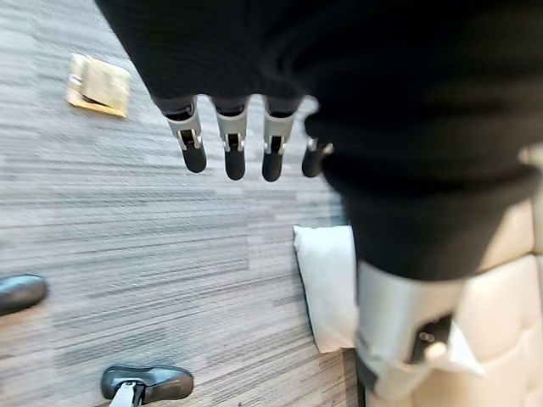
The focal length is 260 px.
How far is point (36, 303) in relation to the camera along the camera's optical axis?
1.572ft

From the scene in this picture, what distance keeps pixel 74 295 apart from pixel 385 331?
2.063 ft

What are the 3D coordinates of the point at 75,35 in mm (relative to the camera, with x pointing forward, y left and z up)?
(523, 402, 366)

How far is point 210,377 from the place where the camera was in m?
0.661

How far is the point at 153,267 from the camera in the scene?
0.597 metres

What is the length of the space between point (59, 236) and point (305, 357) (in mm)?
709

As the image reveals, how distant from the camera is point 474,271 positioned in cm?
6.4

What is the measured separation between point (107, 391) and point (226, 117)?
61.9 cm

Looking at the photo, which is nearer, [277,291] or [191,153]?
[191,153]

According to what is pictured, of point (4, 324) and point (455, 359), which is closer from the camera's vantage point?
point (4, 324)

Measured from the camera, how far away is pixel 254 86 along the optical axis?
89 millimetres

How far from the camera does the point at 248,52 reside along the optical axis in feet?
0.229

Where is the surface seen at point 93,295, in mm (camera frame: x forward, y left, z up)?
(538, 371, -155)

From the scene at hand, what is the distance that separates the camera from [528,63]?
41mm

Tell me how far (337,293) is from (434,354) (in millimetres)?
756

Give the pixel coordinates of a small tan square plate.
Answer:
[98,83]

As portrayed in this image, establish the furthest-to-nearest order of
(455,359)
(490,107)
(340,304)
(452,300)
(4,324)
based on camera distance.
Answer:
(340,304)
(455,359)
(4,324)
(452,300)
(490,107)

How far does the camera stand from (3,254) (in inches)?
18.43
